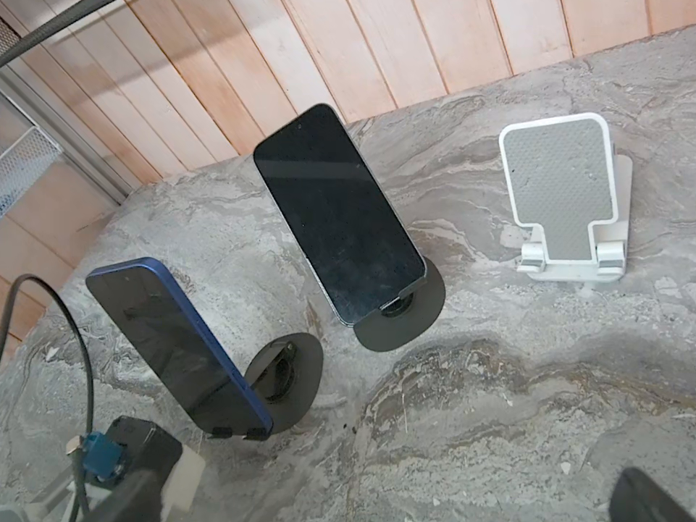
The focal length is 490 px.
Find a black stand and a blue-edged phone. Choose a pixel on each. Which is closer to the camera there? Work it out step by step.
Black stand: at (390, 326), depth ≈ 38.3 cm
Blue-edged phone: at (135, 289), depth ≈ 29.5 cm
Compare the depths: 29.5 < 38.3
Answer: blue-edged phone
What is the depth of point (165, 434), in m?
0.25
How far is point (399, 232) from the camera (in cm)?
33.9
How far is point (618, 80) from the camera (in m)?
0.44
